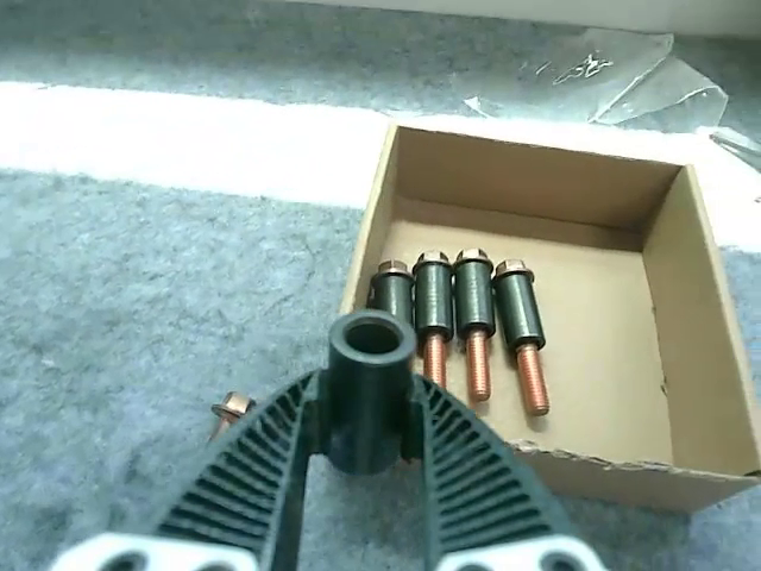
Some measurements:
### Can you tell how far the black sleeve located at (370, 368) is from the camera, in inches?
I'd estimate 4 inches.

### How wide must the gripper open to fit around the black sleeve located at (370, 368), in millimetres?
Looks like 17 millimetres.

